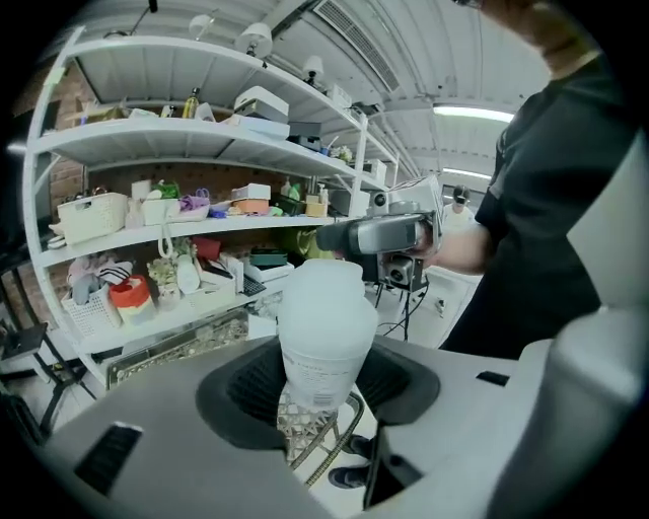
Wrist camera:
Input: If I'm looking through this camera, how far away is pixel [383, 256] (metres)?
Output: 0.204m
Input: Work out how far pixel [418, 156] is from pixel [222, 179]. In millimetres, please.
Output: 4209mm
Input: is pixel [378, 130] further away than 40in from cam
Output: Yep
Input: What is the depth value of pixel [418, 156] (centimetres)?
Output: 299.3cm
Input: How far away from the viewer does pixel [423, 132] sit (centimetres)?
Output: 214.0cm
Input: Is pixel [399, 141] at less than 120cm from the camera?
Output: Nope
